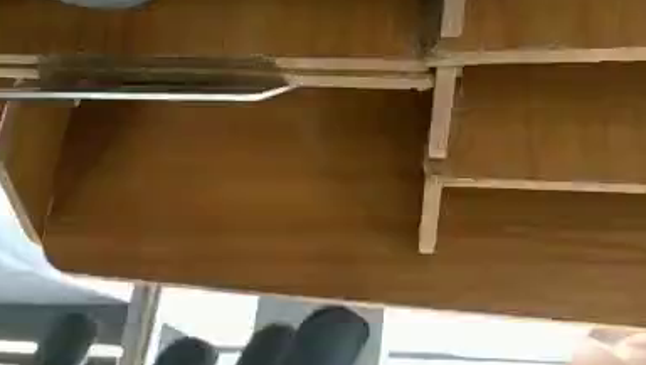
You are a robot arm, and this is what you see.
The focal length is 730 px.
How far does the camera sit from the spot at column 448, row 251? Answer in m. Number only. 0.171
Camera-to-spot at column 71, row 128 range? Answer in m. Number only. 0.194
Estimate how far from the lens the spot at column 298, row 108 is. Answer in m. Number only. 0.191
How much distance separates the camera from the spot at column 423, row 4? Answer in m. Number only. 0.143
